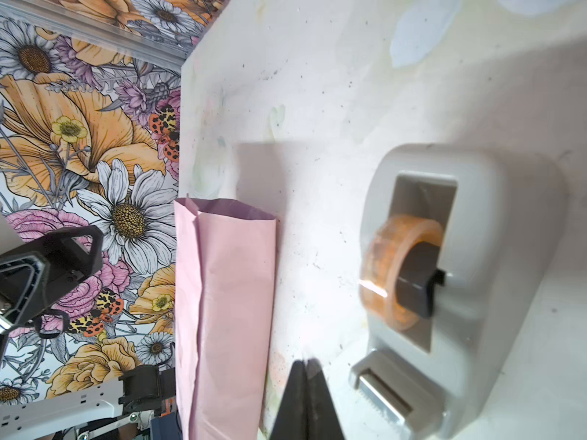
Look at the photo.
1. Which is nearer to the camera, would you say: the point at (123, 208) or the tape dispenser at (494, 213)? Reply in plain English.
I'd say the tape dispenser at (494, 213).
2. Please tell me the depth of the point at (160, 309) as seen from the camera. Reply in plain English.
Looks like 0.879 metres.
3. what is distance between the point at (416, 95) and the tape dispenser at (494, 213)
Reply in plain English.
Estimated: 0.097 metres.
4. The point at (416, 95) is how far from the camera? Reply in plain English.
That's 0.140 metres.
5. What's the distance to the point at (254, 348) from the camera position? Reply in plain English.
0.267 metres or so.
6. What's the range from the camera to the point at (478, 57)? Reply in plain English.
Roughly 0.115 metres.
